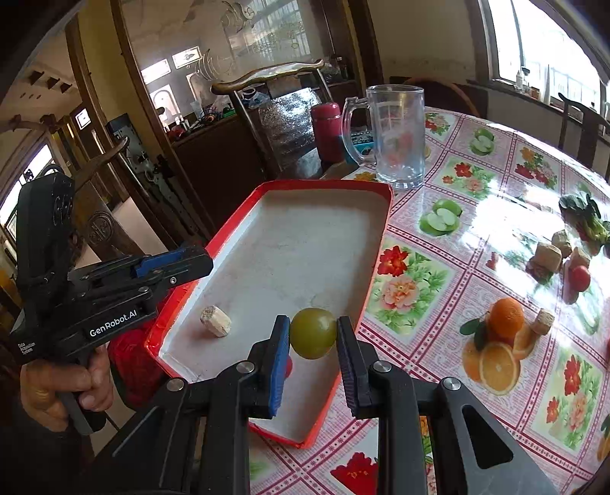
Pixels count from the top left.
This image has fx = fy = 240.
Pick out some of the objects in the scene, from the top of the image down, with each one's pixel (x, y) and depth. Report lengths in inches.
- dark wooden chair: [264, 75]; 21.4 in
- dark wooden chair: [473, 101]; 38.8 in
- clear glass mug: [397, 111]; 9.4 in
- red thermos: [326, 119]; 16.6 in
- red and white tray: [291, 246]; 11.1 in
- beige food chunk: [214, 319]; 8.0 in
- orange fruit: [471, 356]; 6.0 in

